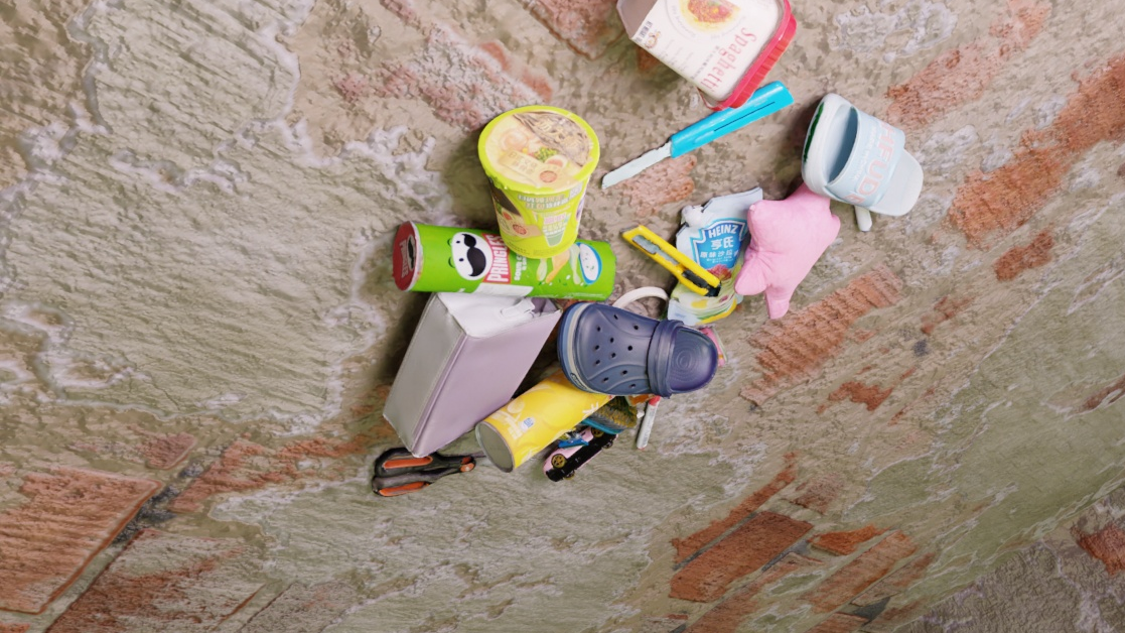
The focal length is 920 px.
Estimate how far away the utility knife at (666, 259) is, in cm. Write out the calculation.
Edge pixels: (628, 229), (718, 294)
True span across the view ≈ 13.0 cm
Span in the image = √((718 − 628)² + (294 − 229)²) = 111 px
Depth = focal length × true span ÷ span in the image = 920 × 13.0 ÷ 111 = 107.7 cm
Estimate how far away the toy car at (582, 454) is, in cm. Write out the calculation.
Edge pixels: (550, 480), (611, 433)
True span across the view ≈ 11.1 cm
Span in the image = √((611 − 550)² + (480 − 433)²) = 77 px
Depth = focal length × true span ÷ span in the image = 920 × 11.1 ÷ 77 = 132.6 cm
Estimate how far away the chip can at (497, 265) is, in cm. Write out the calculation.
Edge pixels: (391, 255), (615, 268)
True span across the view ≈ 23.7 cm
Span in the image = √((615 − 391)² + (268 − 255)²) = 224 px
Depth = focal length × true span ÷ span in the image = 920 × 23.7 ÷ 224 = 97.3 cm
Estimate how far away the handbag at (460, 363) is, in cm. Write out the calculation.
Edge pixels: (505, 296), (414, 455)
True span across the view ≈ 20.7 cm
Span in the image = √((505 − 414)² + (455 − 296)²) = 183 px
Depth = focal length × true span ÷ span in the image = 920 × 20.7 ÷ 183 = 104.1 cm
